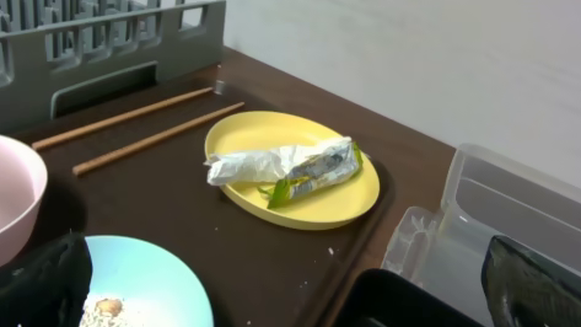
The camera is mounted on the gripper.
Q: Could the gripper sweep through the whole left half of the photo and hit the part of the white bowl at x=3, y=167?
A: Yes.
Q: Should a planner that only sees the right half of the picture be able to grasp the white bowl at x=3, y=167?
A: No.
